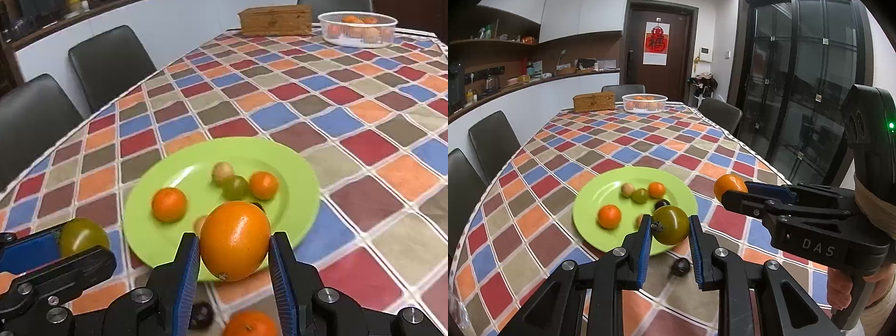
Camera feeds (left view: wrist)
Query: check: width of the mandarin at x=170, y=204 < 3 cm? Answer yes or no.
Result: no
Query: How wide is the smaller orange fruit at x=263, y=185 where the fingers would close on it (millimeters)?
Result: Close to 33 mm.
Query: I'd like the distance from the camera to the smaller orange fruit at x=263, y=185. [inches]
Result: That's 12.1 in.
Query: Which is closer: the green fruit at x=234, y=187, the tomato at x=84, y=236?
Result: The tomato, by the look of it.
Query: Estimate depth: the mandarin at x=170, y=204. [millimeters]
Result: It's roughly 301 mm from the lens.
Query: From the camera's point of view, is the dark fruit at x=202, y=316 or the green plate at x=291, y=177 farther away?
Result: The green plate, it's more distant.
